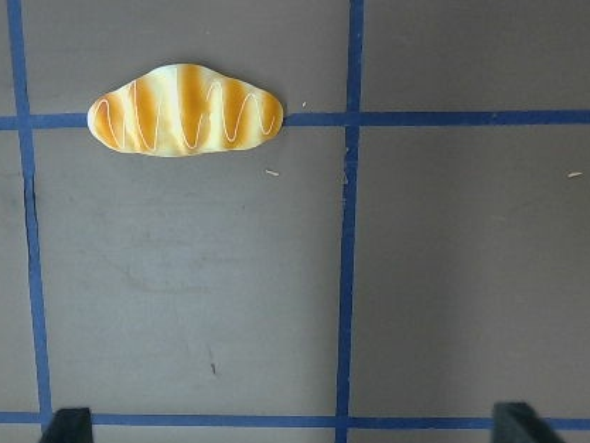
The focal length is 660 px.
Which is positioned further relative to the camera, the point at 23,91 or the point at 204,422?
the point at 204,422

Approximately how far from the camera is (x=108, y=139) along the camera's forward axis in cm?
46.3

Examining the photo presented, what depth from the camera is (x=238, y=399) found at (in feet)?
1.73

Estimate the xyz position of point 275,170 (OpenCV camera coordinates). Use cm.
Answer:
(-1.5, -3.8, 49.3)

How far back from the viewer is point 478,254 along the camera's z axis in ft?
1.67

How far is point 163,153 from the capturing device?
465 millimetres

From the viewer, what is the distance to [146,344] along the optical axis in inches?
20.28

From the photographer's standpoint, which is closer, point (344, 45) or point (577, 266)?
point (344, 45)

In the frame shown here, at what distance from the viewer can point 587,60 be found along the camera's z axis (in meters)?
0.48

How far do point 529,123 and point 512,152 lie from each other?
2.3cm

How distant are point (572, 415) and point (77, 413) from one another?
499mm

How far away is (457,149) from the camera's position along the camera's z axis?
0.49 meters

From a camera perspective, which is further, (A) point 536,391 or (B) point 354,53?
(A) point 536,391

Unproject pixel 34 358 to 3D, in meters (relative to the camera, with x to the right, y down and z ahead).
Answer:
(-0.209, 0.110, 0.515)

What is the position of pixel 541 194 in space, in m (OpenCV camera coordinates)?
(0.180, -0.019, 0.502)

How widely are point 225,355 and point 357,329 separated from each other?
10.6cm

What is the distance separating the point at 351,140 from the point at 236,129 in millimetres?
87

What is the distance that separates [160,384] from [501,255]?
0.930 ft

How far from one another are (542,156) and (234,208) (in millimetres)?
227

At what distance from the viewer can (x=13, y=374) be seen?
0.52m

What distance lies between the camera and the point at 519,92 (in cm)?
48.8
